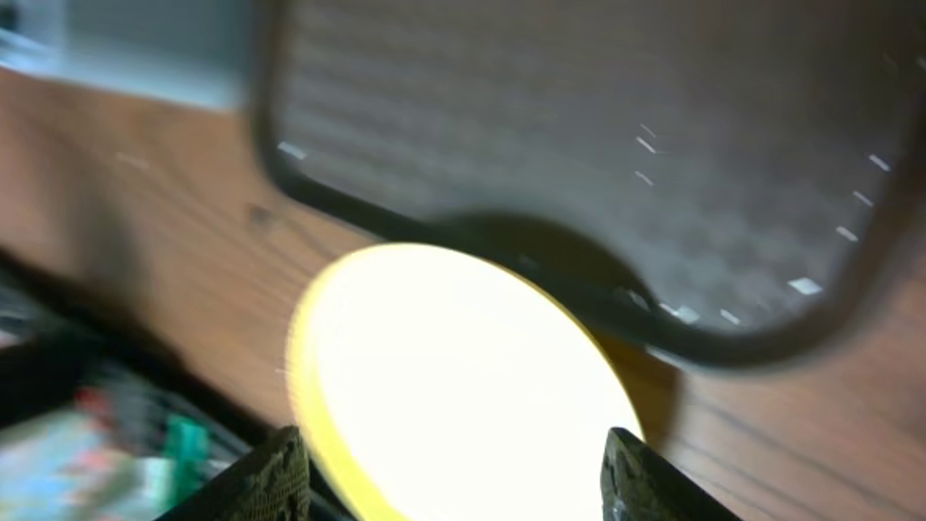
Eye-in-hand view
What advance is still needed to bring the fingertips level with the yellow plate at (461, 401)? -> 14.1cm
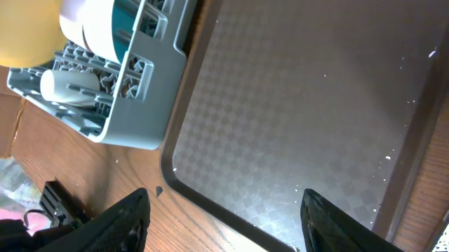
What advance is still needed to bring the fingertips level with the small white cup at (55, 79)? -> 33.0cm
